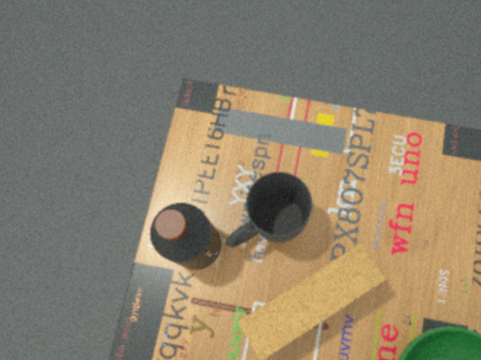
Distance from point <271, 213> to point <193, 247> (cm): 14.5
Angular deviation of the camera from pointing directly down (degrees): 18
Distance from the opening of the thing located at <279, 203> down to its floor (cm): 8.5
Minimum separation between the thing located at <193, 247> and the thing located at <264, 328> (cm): 8.3
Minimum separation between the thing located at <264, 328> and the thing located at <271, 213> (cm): 4.9
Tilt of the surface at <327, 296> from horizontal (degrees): 0
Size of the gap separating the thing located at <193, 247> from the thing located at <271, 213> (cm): 1.3
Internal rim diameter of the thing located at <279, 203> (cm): 7.4
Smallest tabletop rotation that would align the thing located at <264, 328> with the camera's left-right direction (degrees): 31
